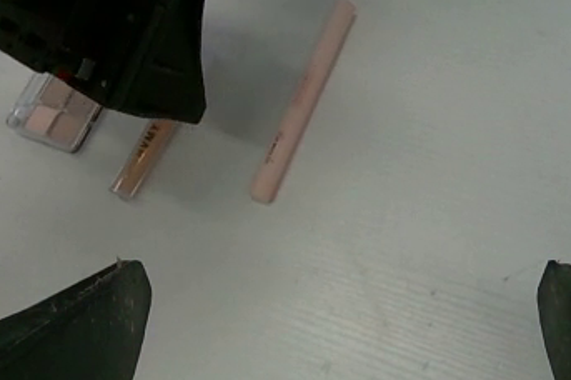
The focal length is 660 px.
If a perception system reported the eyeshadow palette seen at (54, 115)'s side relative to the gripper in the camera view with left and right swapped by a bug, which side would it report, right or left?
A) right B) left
A) right

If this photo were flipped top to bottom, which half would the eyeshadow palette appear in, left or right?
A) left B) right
A) left

